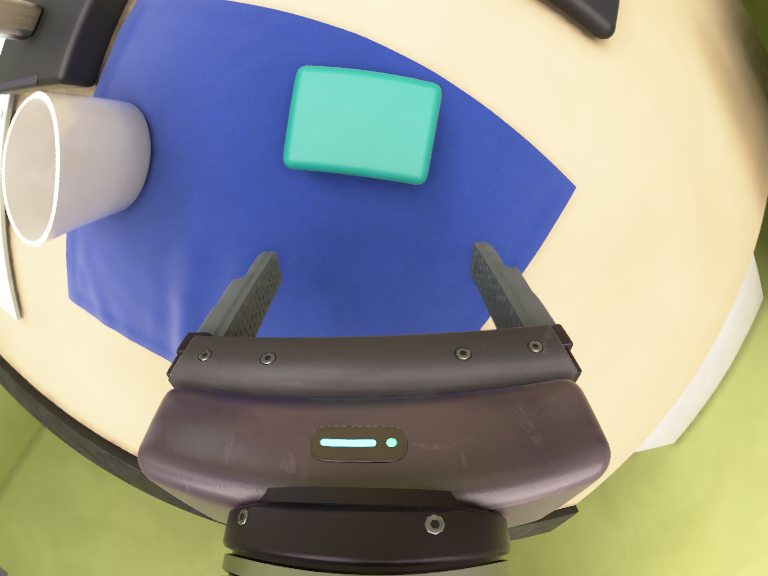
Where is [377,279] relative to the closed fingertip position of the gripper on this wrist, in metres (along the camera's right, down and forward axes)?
(0.001, 0.009, 0.056)

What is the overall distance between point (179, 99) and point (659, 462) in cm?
189.5

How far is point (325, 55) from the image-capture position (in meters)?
0.15

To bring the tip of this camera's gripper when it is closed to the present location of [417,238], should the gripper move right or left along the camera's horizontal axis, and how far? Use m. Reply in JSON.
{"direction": "right", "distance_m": 0.029}

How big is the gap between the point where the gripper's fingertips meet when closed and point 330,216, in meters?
0.06

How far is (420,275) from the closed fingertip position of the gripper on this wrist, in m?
0.07

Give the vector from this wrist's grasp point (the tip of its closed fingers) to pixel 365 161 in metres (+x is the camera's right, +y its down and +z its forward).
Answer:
(-0.004, -0.050, -0.021)

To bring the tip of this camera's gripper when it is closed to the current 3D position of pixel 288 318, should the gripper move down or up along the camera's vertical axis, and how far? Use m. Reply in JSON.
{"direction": "down", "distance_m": 0.040}

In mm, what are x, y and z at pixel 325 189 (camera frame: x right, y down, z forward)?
(-40, -67, 190)

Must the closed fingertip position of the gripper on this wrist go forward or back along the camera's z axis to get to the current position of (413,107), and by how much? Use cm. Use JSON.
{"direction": "back", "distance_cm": 3.1}

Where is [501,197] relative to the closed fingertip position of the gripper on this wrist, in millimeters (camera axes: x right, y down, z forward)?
(92, -52, 36)

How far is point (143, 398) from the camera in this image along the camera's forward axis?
0.27 m

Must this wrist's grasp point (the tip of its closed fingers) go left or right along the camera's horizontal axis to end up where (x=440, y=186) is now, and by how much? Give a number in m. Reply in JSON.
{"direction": "right", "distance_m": 0.045}

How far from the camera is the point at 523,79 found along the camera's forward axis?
16.5cm

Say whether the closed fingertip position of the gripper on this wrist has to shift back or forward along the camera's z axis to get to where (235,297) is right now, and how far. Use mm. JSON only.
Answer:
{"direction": "back", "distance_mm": 44}

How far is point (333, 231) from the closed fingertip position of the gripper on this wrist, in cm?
5.5

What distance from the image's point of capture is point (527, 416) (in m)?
0.05

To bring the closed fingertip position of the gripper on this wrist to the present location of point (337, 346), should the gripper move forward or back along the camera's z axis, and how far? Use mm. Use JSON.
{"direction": "back", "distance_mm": 88}

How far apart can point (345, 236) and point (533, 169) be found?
0.494ft

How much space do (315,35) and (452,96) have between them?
104 mm
